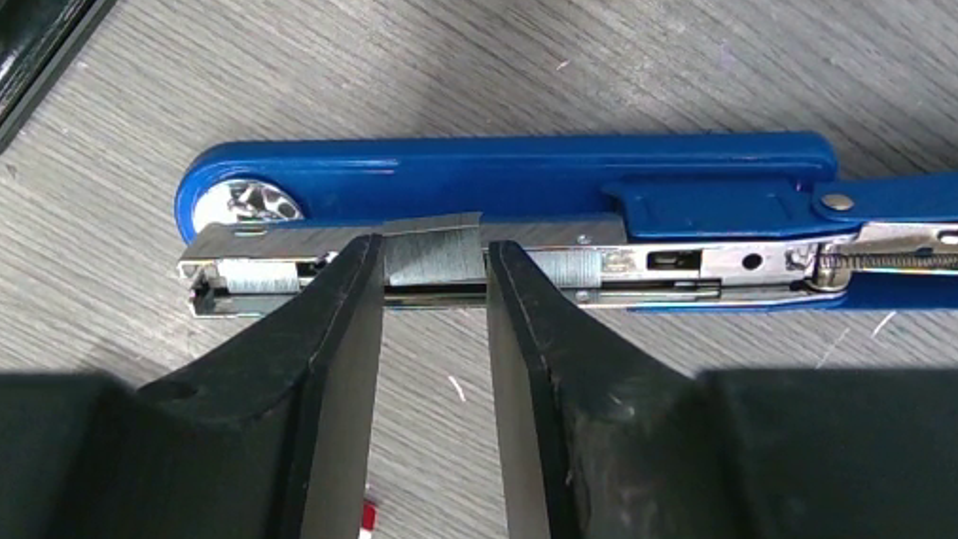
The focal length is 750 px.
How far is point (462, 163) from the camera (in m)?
0.169
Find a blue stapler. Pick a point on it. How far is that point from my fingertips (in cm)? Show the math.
Where the fingertips would meet: at (433, 254), depth ≈ 14.9 cm
Blue stapler: at (637, 222), depth ≈ 15.0 cm
Forward = object depth − fingertip depth = 15.0 − 14.9 = 0.1 cm
Right of the fingertips ≈ 4.1 cm
Down from the fingertips ≈ -0.6 cm
Total distance = √(forward² + right² + down²) = √(0.1² + 4.1² + (-0.6)²) = 4.1 cm
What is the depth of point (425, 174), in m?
0.170
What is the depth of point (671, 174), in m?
0.162
